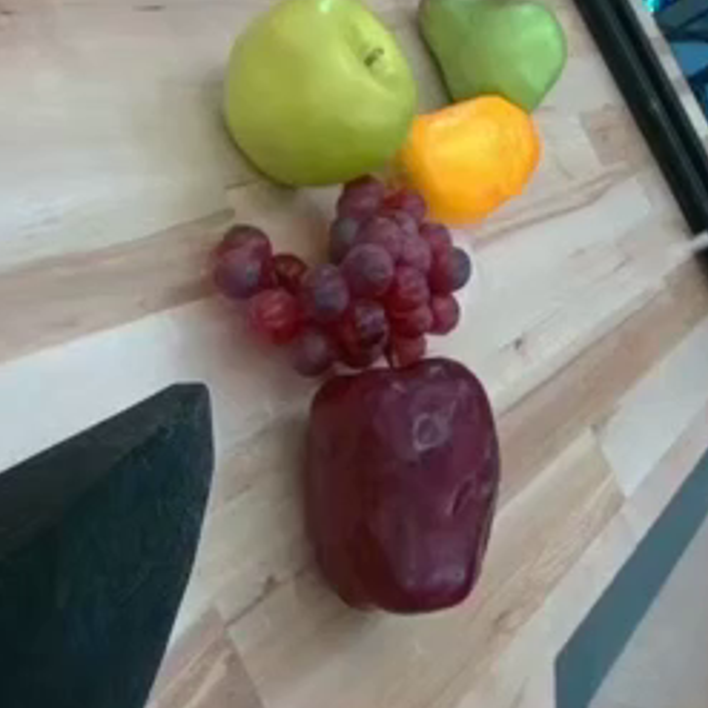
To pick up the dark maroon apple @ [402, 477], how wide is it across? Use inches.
2.6 in
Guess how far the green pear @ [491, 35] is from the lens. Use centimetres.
50.4 cm
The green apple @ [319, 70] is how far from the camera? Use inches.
13.9 in
